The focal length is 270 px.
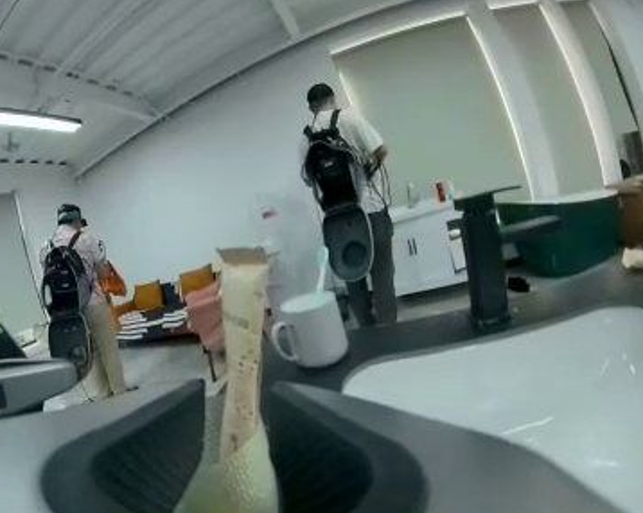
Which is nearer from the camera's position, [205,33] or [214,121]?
[205,33]

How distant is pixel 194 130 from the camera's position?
280.6 cm

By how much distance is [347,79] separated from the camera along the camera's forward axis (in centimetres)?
258.1

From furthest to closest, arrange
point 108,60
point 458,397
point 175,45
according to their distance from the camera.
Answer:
1. point 175,45
2. point 108,60
3. point 458,397

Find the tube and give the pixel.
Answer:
[239, 381]

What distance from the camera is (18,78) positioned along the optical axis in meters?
0.997

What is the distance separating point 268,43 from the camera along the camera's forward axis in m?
2.306

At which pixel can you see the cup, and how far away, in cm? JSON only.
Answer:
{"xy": [313, 327], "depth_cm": 37.3}

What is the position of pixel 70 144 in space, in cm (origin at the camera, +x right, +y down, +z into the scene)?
(-325.9, -155.6, 244.1)

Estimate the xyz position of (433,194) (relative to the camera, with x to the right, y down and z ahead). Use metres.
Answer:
(1.144, -0.606, 2.739)

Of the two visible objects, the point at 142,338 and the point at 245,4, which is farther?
the point at 142,338

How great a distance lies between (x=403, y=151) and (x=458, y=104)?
0.769 m

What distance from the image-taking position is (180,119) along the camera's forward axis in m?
2.789

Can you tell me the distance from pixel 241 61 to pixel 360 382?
311.2cm

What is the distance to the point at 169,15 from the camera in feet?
4.903

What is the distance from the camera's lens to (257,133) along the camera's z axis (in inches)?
108.59

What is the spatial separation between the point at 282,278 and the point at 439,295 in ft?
4.753

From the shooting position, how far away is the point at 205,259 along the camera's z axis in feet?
10.256

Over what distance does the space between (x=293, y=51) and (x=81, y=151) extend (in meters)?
3.276
